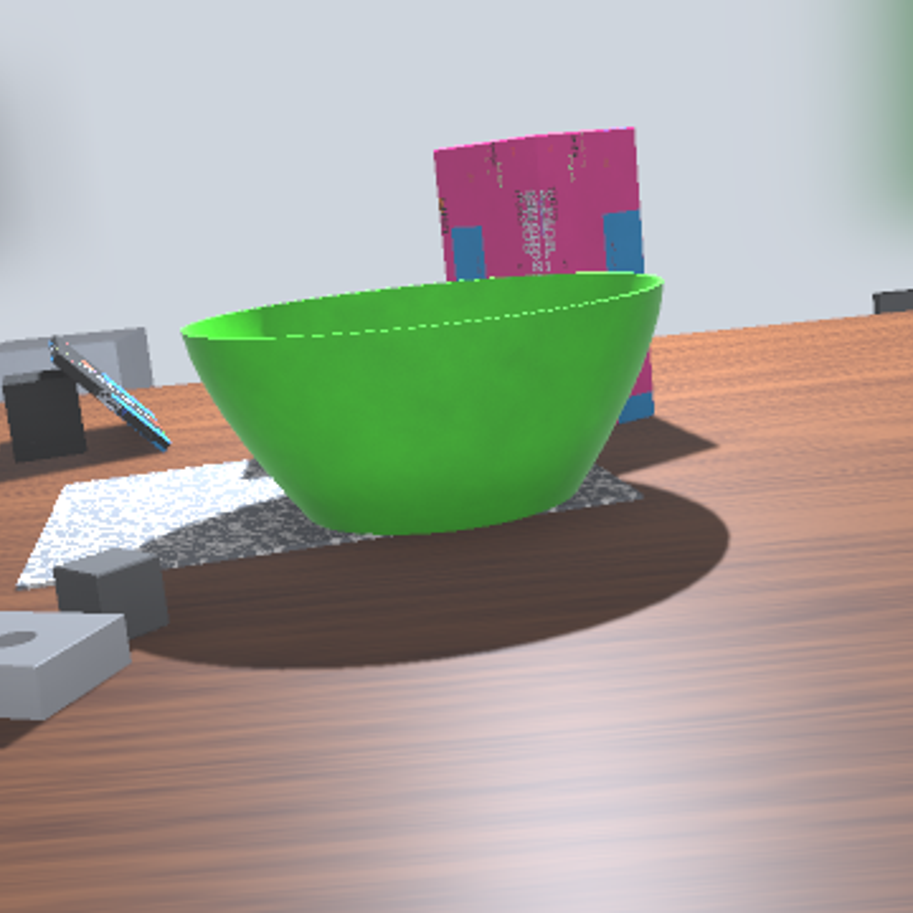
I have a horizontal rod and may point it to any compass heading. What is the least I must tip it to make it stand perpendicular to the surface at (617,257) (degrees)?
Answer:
About 0°.
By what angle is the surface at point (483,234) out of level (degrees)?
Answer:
About 90°.
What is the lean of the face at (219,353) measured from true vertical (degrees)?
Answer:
About 12°.
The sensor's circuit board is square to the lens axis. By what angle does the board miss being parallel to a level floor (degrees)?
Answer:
About 78°.
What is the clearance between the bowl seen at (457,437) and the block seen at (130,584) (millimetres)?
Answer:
About 99mm.
